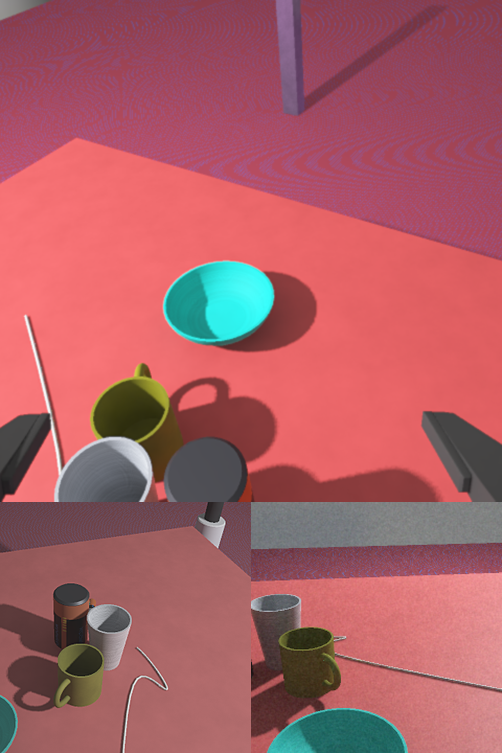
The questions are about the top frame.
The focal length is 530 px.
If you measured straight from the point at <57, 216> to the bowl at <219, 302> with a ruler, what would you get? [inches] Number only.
15.3

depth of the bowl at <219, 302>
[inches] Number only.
28.0

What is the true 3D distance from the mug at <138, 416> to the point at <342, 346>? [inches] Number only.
9.9

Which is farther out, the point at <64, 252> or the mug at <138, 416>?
point at <64, 252>

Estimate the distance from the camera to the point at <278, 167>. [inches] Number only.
91.3

